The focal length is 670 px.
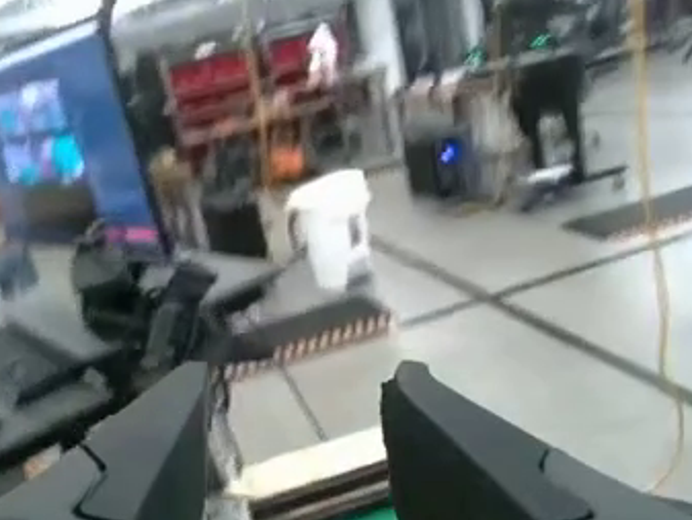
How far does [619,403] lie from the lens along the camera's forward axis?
277.9 cm

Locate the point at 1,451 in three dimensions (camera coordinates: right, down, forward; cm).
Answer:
(-53.8, 29.9, 94.9)

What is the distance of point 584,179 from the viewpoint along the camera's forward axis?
521.8 centimetres

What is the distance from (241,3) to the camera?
16.859 feet

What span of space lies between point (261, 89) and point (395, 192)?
55.52 inches

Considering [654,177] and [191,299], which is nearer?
[191,299]

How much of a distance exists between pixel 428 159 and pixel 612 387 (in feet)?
9.501

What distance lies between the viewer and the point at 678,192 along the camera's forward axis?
476.6 centimetres

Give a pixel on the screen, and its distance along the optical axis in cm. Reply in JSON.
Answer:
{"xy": [44, 132], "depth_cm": 146.2}

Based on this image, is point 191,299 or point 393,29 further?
point 393,29

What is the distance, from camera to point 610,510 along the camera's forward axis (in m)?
0.066

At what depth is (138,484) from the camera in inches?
2.44

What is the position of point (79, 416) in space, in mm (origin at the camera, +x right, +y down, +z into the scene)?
(-447, 262, 1044)

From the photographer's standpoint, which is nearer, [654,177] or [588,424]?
[588,424]

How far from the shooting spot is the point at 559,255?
4.186 meters

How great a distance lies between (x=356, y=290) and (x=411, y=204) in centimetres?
150.0

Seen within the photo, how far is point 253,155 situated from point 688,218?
305.3 cm

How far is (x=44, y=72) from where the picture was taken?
139.0 cm
